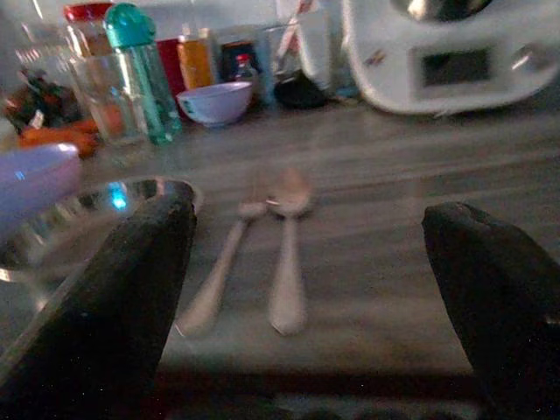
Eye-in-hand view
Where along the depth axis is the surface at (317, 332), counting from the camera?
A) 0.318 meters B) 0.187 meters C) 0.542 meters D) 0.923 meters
B) 0.187 meters

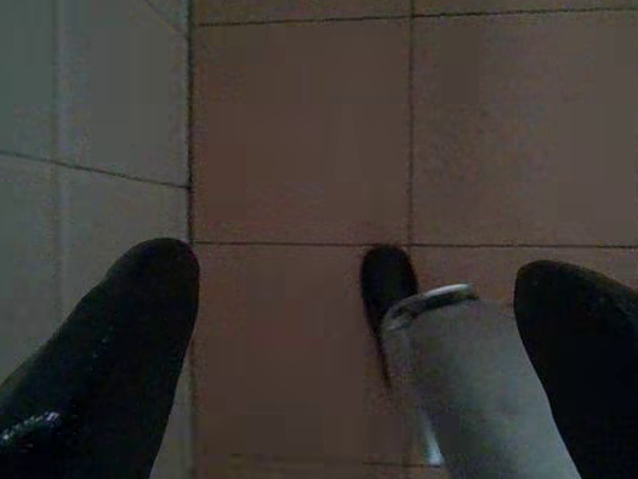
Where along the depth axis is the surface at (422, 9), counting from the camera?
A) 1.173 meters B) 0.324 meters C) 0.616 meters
C) 0.616 meters

